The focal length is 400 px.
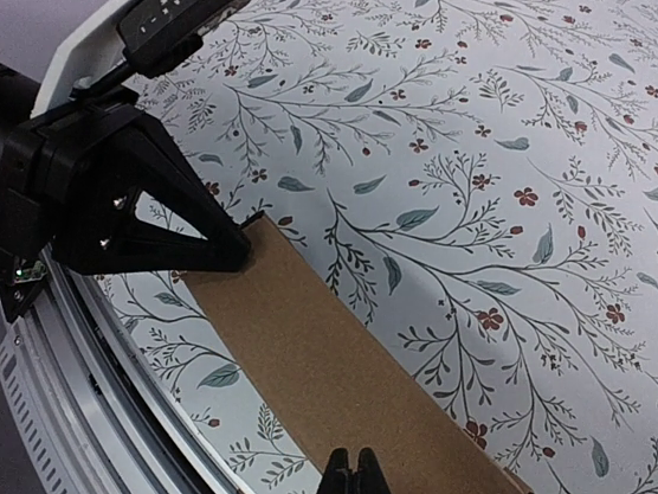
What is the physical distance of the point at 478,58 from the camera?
337 millimetres

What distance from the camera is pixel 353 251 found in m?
0.28

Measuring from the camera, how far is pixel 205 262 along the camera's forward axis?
0.18m

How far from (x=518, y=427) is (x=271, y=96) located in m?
0.35

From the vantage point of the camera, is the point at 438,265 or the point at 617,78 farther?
the point at 617,78

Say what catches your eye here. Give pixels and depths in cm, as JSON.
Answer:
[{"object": "carton", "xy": [346, 377], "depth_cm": 15.3}]

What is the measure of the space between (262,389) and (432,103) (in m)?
0.27

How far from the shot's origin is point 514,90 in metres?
0.31

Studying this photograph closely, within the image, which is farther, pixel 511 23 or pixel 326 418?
pixel 511 23

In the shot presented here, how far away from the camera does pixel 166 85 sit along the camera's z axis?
43.4 centimetres

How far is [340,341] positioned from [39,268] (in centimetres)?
34.9

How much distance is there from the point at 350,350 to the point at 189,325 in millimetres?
172

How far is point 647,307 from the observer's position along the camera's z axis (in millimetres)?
210

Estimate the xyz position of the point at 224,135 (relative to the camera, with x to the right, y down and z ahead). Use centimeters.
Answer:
(-10.0, -10.5, 36.5)

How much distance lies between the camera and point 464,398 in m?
0.22

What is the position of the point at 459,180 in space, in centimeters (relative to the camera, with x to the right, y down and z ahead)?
(9.6, -4.9, 28.6)

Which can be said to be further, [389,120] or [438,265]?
[389,120]

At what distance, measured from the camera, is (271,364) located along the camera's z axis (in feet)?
0.53
